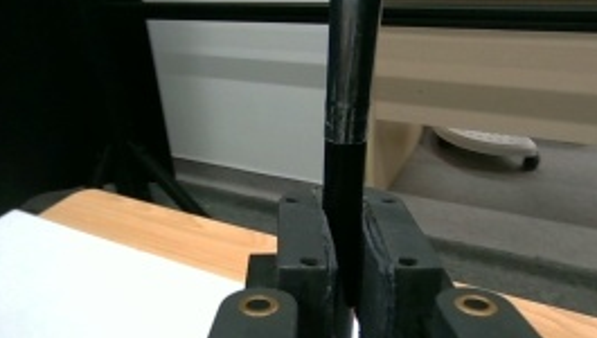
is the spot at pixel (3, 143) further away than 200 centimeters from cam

Nope

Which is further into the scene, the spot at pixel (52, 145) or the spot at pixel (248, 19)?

The spot at pixel (52, 145)

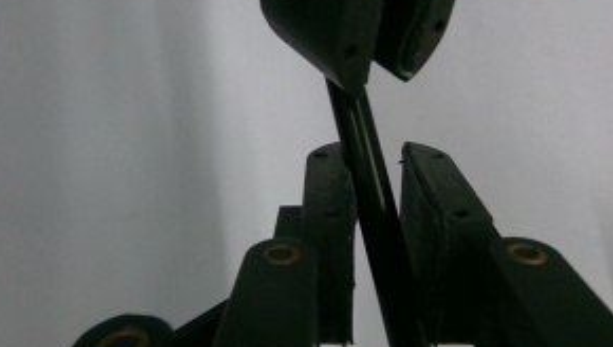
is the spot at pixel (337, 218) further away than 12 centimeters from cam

Nope

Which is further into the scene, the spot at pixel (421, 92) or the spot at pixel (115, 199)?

The spot at pixel (421, 92)

